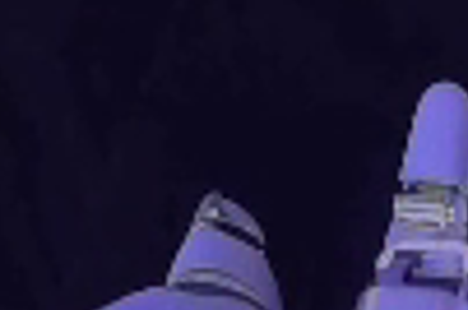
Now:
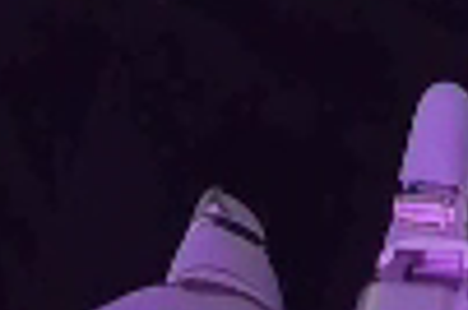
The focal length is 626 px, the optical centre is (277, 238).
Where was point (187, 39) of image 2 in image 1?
[248, 13]
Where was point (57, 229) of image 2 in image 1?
[111, 195]
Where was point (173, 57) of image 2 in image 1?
[234, 30]
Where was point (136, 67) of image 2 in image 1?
[196, 37]
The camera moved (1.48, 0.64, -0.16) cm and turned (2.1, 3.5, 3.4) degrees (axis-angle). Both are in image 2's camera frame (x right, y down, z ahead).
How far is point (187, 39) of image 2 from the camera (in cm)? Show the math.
In image 1: (248, 13)
Lens distortion: too large to triangulate
Depth: about 66.4 cm
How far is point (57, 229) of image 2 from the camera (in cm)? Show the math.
In image 1: (111, 195)
Lens distortion: too large to triangulate
Depth: about 60.0 cm
